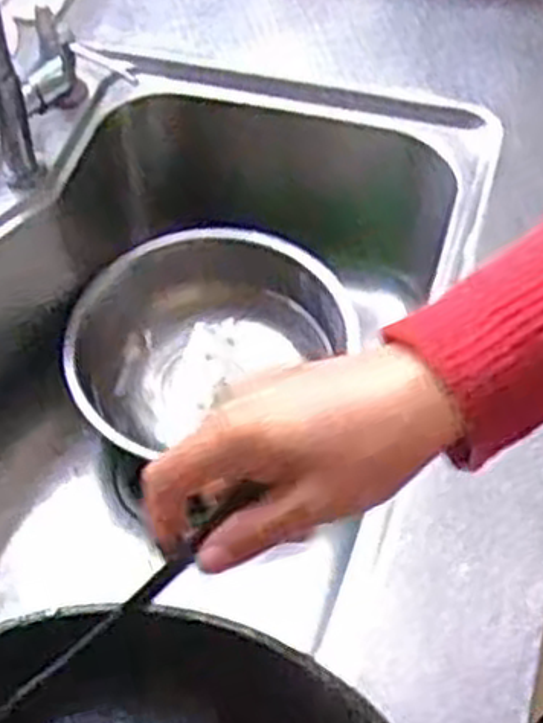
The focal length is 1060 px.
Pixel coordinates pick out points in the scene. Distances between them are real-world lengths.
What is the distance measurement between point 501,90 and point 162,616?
1.846ft

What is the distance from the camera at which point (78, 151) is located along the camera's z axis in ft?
2.91

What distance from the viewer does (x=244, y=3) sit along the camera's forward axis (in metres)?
0.97

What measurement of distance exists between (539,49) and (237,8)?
0.835 ft

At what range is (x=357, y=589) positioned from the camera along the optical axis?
2.054 ft

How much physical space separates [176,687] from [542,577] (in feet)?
0.80

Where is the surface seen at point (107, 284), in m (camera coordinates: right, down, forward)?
(-0.140, -0.064, 0.914)

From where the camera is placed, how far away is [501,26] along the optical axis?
3.081ft

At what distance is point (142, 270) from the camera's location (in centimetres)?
92.9

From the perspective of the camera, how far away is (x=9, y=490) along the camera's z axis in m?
0.89

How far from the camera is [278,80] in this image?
3.078ft

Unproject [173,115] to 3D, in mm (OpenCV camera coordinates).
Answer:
(-85, -205, 937)

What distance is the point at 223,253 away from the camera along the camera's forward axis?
95.5 cm

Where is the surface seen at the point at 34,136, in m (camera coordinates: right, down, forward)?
(-0.186, -0.172, 0.849)

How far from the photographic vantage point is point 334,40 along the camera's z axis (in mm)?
943
